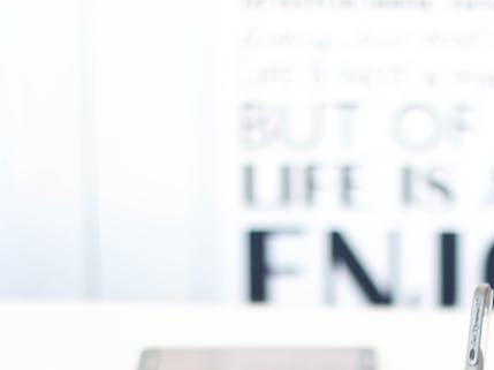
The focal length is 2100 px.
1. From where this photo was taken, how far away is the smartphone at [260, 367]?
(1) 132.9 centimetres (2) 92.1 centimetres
1
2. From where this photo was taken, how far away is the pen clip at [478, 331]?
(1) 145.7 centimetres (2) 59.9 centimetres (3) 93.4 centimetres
3
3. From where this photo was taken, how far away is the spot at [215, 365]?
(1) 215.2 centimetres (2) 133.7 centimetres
2
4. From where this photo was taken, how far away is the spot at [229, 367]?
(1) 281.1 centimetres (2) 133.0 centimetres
2
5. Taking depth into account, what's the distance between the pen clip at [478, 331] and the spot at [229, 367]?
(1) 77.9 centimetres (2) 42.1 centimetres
2
